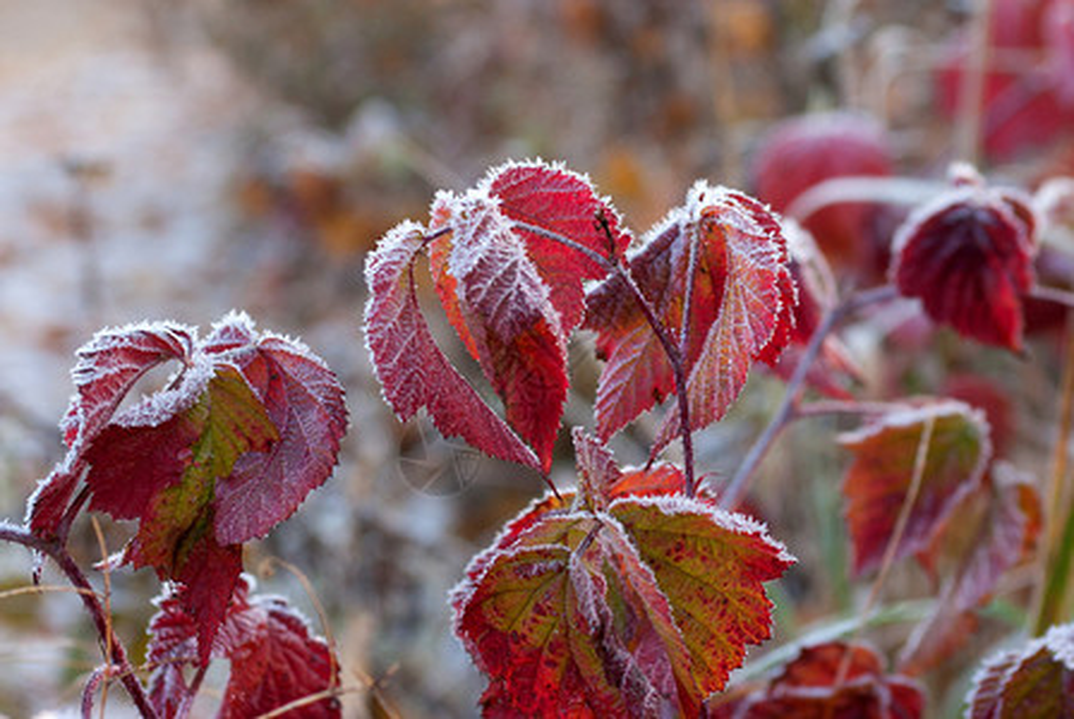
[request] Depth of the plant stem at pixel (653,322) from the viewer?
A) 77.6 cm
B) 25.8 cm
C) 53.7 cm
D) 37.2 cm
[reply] D
